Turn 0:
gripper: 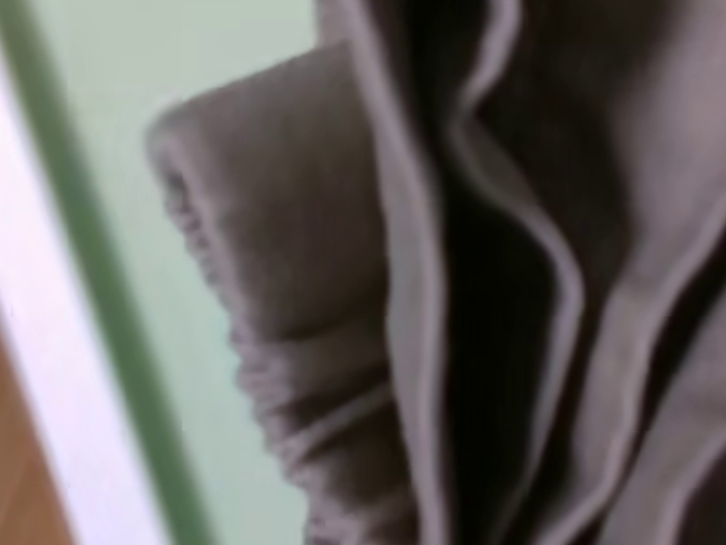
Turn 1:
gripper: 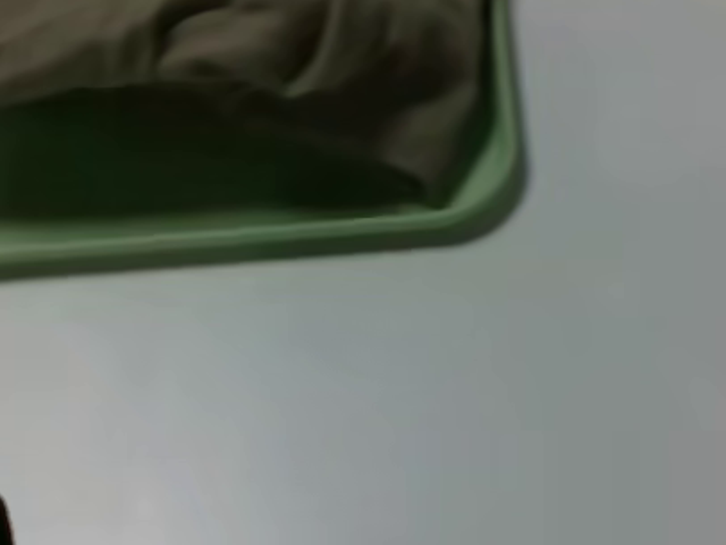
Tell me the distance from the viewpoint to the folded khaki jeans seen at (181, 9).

approximately 31.4 cm

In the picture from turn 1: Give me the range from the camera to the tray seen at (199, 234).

approximately 37.4 cm

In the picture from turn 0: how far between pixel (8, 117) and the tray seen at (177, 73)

approximately 5.3 cm

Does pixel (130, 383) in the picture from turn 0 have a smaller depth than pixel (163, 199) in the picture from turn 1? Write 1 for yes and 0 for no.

1

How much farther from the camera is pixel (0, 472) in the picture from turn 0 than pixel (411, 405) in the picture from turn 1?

96.9 cm

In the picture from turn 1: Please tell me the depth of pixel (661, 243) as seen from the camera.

approximately 37.0 cm

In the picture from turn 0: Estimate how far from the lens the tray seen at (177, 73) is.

approximately 25.1 cm

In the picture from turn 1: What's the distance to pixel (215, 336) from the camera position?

approximately 36.5 cm

